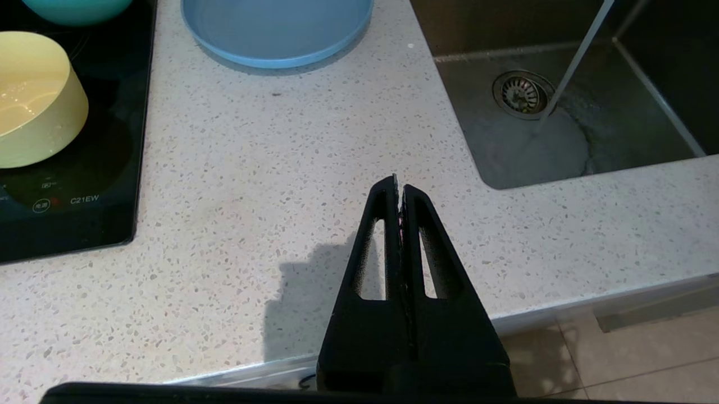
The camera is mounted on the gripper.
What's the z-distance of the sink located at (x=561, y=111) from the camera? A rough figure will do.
66 cm

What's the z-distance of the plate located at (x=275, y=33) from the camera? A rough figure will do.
38 cm

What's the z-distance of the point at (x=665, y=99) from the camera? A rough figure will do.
65 cm

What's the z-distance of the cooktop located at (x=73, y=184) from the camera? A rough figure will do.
29 cm

